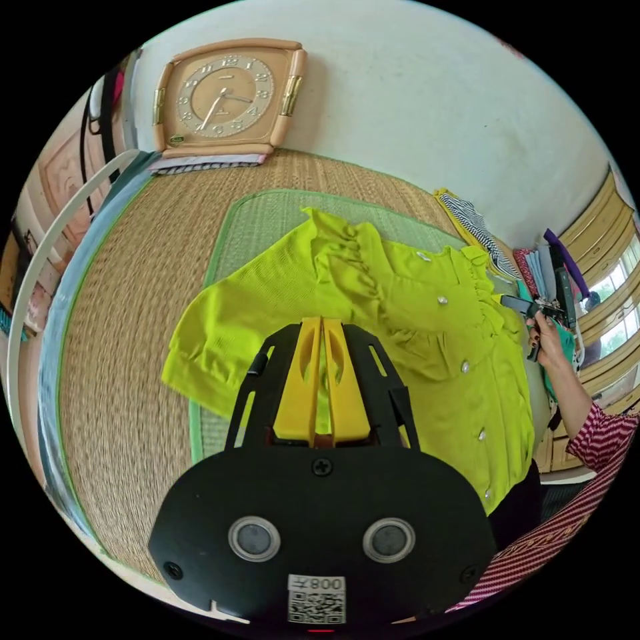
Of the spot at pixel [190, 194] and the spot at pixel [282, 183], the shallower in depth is the spot at pixel [190, 194].
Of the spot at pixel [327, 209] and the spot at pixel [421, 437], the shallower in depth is the spot at pixel [421, 437].
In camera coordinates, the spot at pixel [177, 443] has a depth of 14.7 cm.
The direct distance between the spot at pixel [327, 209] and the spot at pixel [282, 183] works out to 13.8 cm.
